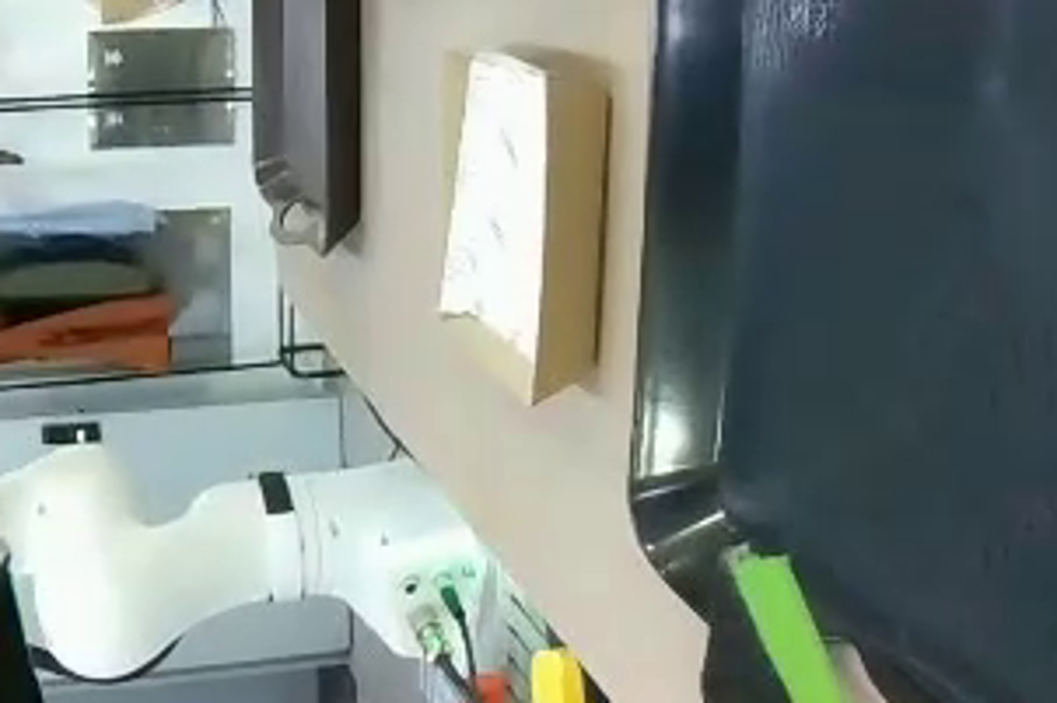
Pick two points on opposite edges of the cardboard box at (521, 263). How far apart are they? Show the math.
Real size ≈ 15.3 cm
Edges: (517, 393), (528, 53)
Size in pixels = √((528 − 517)² + (393 − 53)²) = 340 px
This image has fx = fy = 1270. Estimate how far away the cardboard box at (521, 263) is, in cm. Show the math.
Distance = focal length × real size ÷ size in pixels = 1270 × 15.3 ÷ 340 = 57.1 cm
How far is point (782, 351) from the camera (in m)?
0.388
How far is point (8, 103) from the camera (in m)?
4.127
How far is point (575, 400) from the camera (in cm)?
55.8
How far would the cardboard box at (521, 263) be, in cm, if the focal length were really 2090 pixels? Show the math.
Distance = focal length × real size ÷ size in pixels = 2090 × 15.3 ÷ 340 = 94.0 cm
